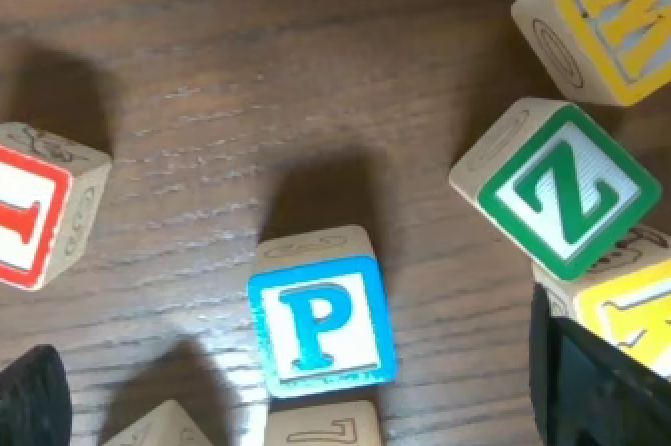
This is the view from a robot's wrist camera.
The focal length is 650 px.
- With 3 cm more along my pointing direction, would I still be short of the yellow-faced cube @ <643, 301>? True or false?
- True
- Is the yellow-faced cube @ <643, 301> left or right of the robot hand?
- Right
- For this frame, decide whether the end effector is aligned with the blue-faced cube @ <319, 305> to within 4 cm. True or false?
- True
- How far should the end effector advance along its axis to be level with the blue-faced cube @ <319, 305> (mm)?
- 45 mm
